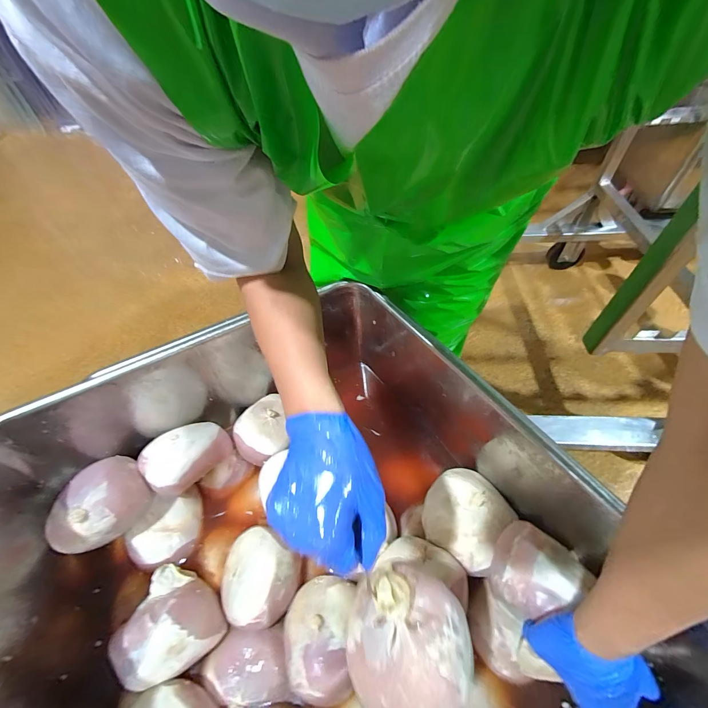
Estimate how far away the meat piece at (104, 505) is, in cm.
53.0
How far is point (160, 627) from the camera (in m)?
0.436
